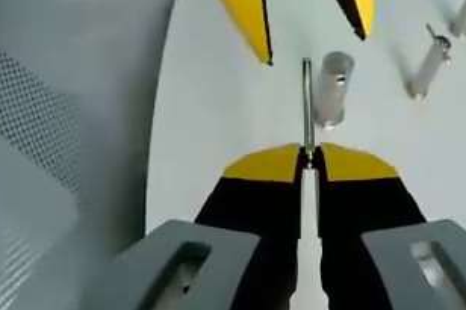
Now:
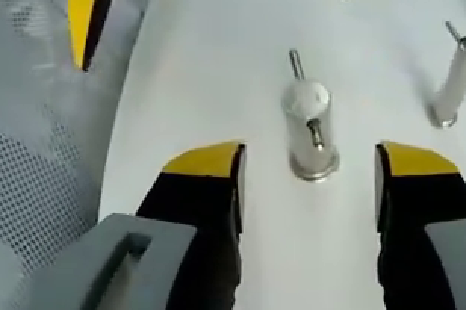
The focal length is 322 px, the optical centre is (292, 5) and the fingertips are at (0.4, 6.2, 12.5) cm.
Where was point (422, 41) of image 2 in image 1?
[404, 33]
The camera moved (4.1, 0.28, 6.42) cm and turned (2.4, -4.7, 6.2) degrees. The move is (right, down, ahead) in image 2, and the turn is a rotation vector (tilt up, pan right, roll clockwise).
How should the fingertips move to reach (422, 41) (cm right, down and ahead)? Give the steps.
Same point in image 1: (404, 33)
Lens distortion: too large to triangulate
Depth: about 22.4 cm
Right of the camera: about 9.7 cm
Down from the camera: about 2.7 cm
From the fingertips = (right, down, depth) - fingertips = (9.7, 2.7, 22.4) - (0.4, 6.2, 12.5) = (9.3, -3.5, 9.9) cm
Between the fingers? no
